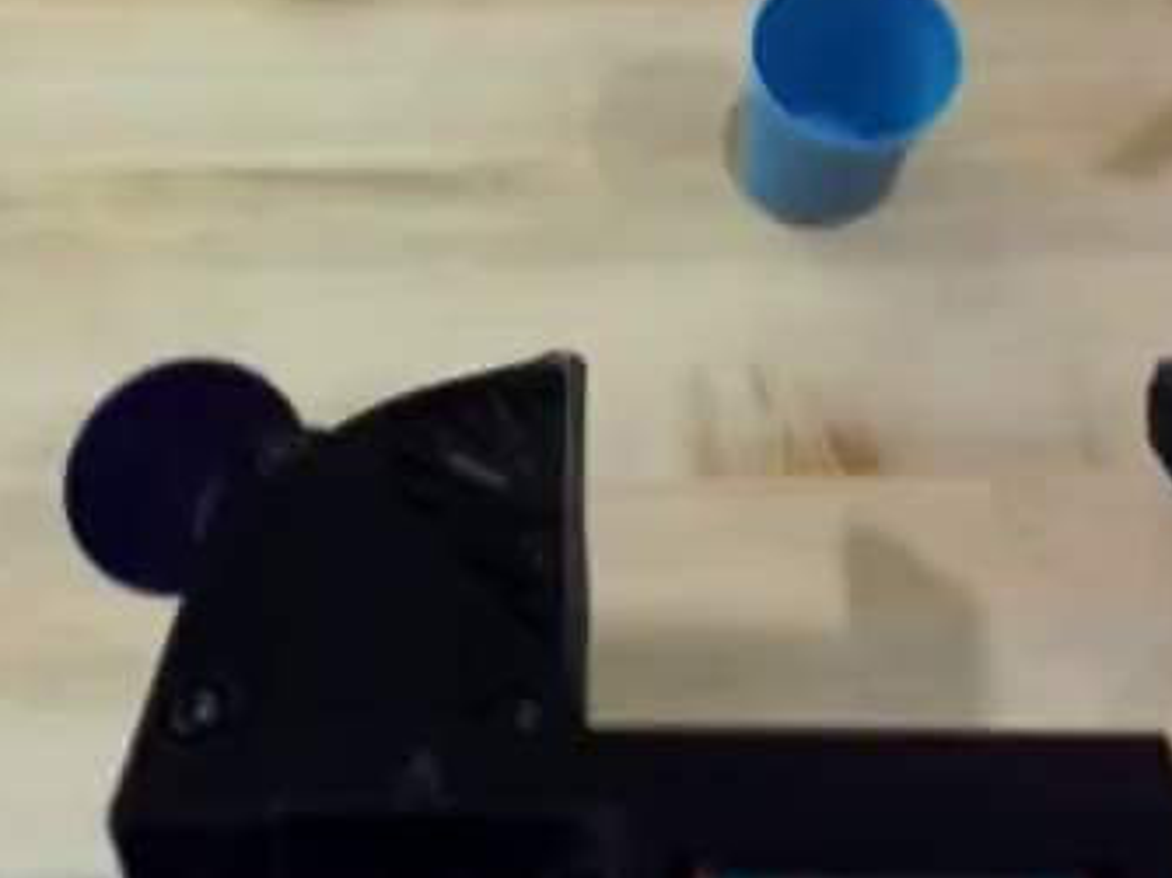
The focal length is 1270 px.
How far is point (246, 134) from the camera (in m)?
0.548
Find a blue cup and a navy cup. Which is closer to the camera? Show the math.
Blue cup: at (851, 85), depth ≈ 52.6 cm
Navy cup: at (162, 470), depth ≈ 43.6 cm
Comparison: 43.6 < 52.6
Answer: navy cup
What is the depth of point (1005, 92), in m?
0.558
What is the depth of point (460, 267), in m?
0.527
